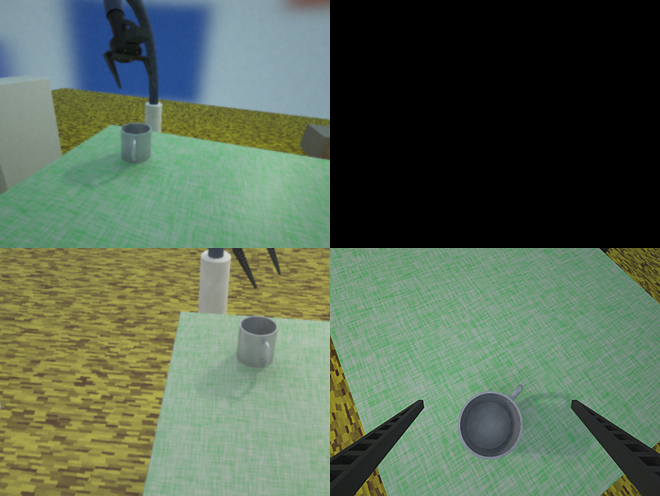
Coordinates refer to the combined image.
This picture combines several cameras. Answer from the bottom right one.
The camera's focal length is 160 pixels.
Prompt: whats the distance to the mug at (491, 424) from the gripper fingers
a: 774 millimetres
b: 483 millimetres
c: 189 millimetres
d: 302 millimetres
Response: c

